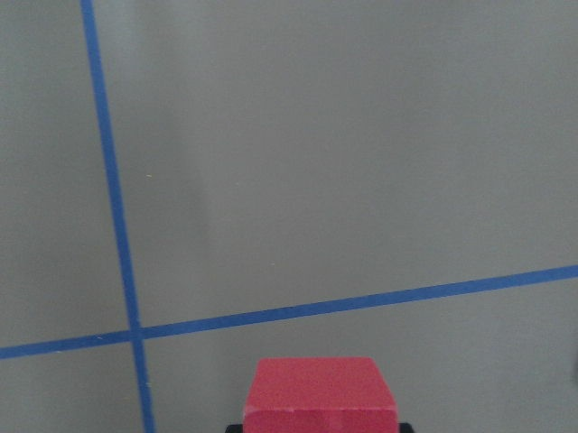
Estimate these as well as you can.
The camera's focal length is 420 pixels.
So how far away from us is the spot at pixel (507, 391) in this picture? No need to be exact. Spell it out. thirty-five centimetres
what is distance of the spot at pixel (570, 71) to the camera
No need to be exact. Spell it out. thirty-four centimetres
the camera and the spot at pixel (262, 78) less than 63 centimetres apart? yes
